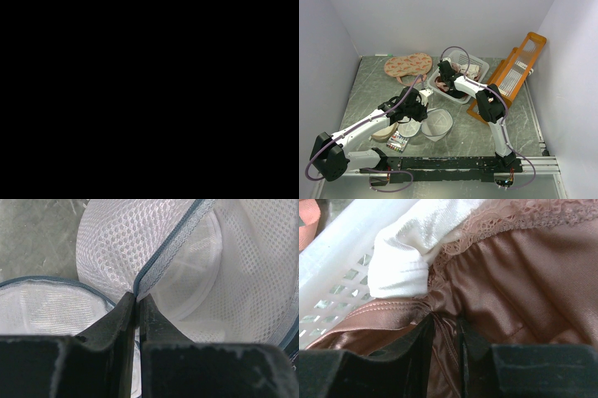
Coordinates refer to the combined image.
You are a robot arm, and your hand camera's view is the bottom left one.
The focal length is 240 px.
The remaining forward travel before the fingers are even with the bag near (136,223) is one inch.
